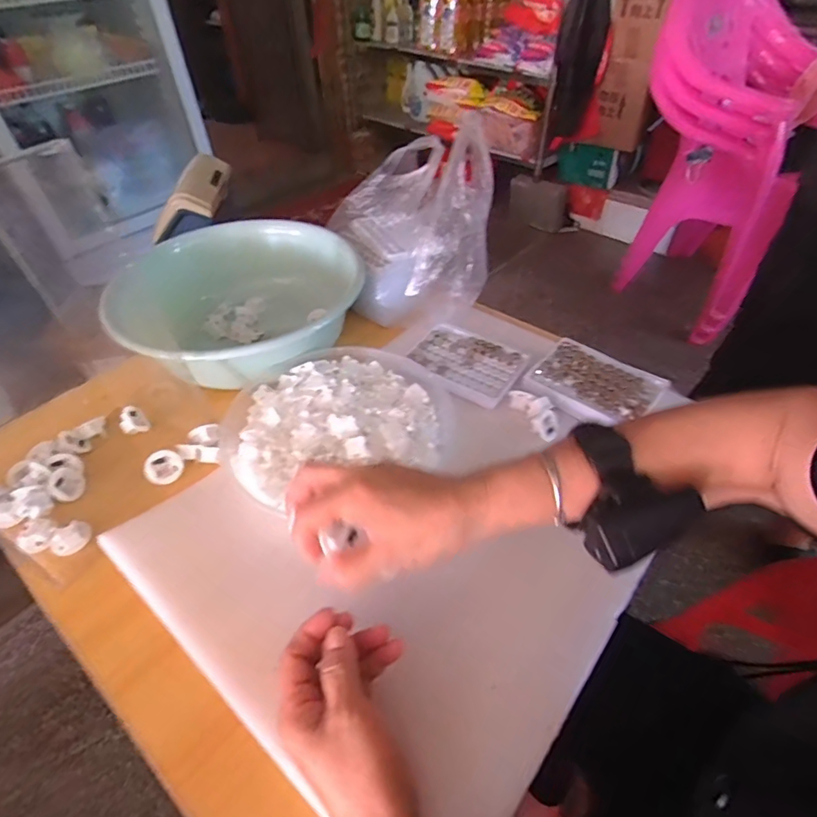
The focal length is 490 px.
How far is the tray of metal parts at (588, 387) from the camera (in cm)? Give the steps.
Opposite edges: (537, 363), (649, 412)
Actual size ~ 13.5 cm
Size in the image = sqrt((649 - 537)**2 + (412 - 363)**2) = 122 px
Distance from the camera = focal length * actual size / size in the image = 490 * 13.5 / 122 = 54.2 cm
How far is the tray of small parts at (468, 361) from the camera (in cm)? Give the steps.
Opposite edges: (420, 341), (514, 385)
Actual size ~ 12.2 cm
Size in the image = sqrt((514 - 420)**2 + (385 - 341)**2) = 104 px
Distance from the camera = focal length * actual size / size in the image = 490 * 12.2 / 104 = 57.5 cm
